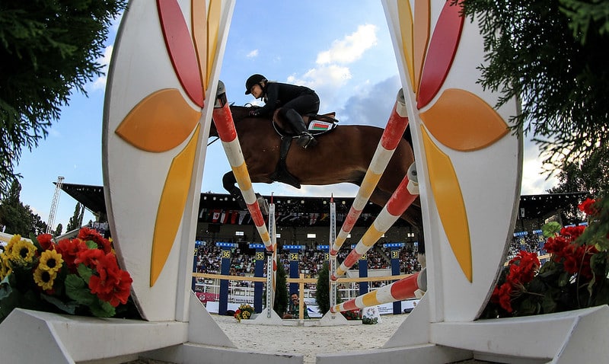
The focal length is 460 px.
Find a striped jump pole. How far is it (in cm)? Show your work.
Location: (237, 161)
Opposite edges: (218, 84), (268, 250)
Span in the image = sqrt((268 - 218)^2 + (250 - 84)^2) = 173 px
Actual span ≈ 128.2 cm
Depth = focal length * actual span / span in the image = 460 * 128.2 / 173 = 340.9 cm
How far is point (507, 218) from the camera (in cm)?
205.5
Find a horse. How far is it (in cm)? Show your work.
Location: (319, 158)
Opposite edges: (209, 135), (419, 199)
Span in the image = sqrt((419 - 209)^2 + (199 - 135)^2) = 220 px
Actual span ≈ 222.8 cm
Depth = focal length * actual span / span in the image = 460 * 222.8 / 220 = 465.9 cm
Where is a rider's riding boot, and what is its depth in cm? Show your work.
Location: (300, 129)
Opposite edges: (288, 110), (310, 145)
Span in the image = sqrt((310 - 288)^2 + (145 - 110)^2) = 41 px
Actual span ≈ 41.1 cm
Depth = focal length * actual span / span in the image = 460 * 41.1 / 41 = 461.1 cm
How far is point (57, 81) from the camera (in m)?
1.796
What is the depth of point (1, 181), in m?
1.843
